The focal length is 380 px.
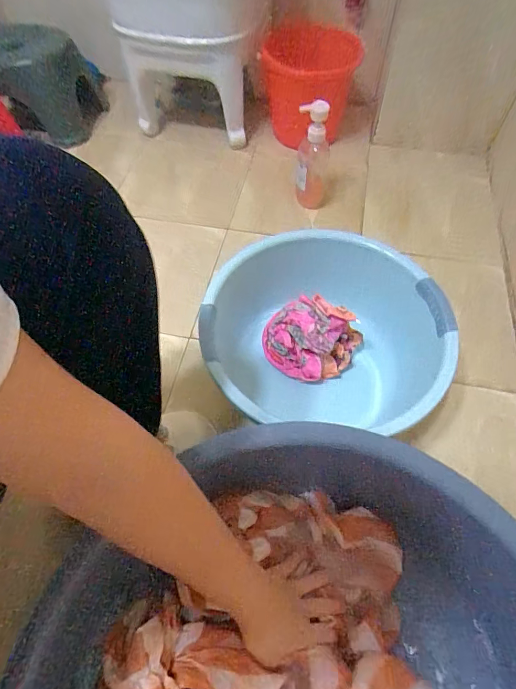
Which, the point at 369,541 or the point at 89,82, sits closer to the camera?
the point at 369,541

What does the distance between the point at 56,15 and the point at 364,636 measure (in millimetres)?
1460

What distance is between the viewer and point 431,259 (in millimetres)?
836

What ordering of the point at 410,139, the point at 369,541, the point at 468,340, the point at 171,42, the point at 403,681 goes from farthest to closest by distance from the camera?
the point at 410,139 > the point at 171,42 > the point at 468,340 > the point at 369,541 > the point at 403,681

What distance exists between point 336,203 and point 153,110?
55.7 cm

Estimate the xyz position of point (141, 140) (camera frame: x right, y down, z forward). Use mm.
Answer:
(-325, -570, 1076)

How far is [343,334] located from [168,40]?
0.744 meters

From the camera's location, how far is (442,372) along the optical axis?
0.529 meters

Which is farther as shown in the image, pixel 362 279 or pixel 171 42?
pixel 171 42

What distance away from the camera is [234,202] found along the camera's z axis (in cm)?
109.6

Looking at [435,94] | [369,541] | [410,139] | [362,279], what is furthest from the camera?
[410,139]

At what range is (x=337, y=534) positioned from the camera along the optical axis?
475 mm

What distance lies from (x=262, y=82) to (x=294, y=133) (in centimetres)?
16.9

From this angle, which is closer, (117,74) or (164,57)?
(164,57)

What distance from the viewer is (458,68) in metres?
0.920

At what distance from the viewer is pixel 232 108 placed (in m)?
1.015

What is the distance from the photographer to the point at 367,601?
45.4 centimetres

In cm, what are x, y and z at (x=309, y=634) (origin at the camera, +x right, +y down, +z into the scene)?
(5.3, 30.1, 40.0)

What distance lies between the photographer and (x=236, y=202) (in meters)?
1.089

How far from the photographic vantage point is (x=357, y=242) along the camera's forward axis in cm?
62.7

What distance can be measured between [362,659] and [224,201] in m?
1.036

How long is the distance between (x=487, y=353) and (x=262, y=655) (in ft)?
1.995

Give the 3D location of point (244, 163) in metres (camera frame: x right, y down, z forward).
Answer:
(-0.035, -0.472, 1.002)
